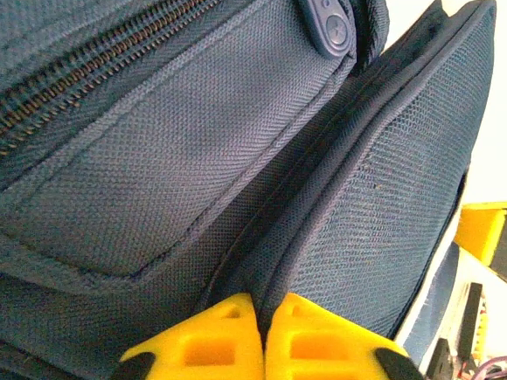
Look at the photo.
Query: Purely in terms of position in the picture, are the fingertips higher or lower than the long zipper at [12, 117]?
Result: lower
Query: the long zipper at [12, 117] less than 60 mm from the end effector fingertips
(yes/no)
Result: no
